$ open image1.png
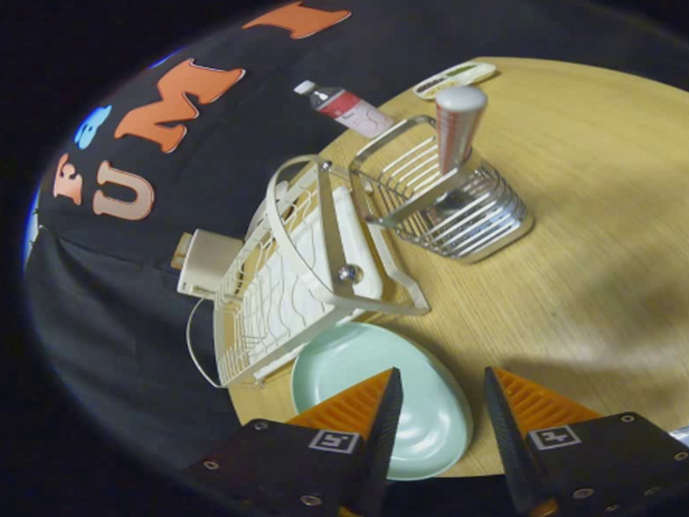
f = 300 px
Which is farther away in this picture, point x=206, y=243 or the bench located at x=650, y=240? Point x=206, y=243
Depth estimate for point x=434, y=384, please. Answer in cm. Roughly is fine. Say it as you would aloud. Twenty centimetres
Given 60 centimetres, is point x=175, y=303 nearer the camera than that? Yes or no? No
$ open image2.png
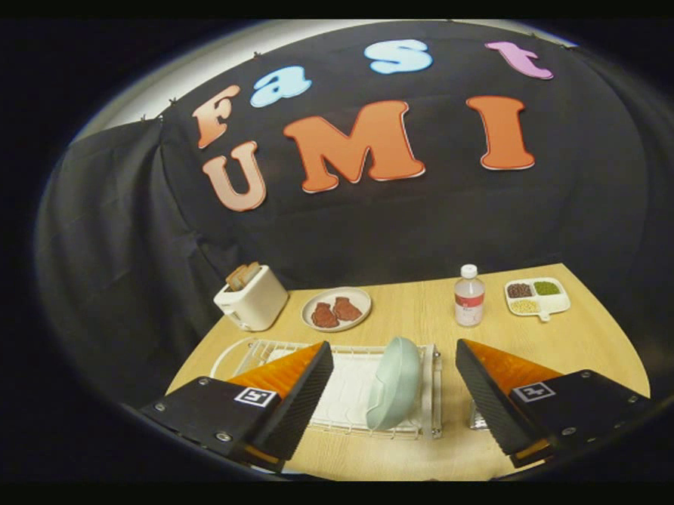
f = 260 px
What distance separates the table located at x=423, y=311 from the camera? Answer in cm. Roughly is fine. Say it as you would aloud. Fifty-seven centimetres
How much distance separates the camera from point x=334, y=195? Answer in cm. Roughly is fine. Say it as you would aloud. Sixty-five centimetres
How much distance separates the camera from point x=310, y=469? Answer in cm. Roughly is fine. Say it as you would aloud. Thirty centimetres
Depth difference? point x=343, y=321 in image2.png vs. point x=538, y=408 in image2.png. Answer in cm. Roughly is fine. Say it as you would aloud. Fifty-six centimetres
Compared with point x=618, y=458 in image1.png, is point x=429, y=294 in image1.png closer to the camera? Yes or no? No
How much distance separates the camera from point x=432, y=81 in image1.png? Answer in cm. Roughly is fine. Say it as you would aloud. Forty-four centimetres
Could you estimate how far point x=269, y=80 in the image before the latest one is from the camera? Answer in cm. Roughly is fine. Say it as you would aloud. Fifty-three centimetres
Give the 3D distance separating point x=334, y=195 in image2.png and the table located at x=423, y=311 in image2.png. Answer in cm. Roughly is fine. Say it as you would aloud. Thirty-seven centimetres
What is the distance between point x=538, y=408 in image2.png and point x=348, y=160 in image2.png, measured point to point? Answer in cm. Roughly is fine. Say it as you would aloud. Sixty-one centimetres
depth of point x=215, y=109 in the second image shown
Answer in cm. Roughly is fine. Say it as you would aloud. Sixty-two centimetres
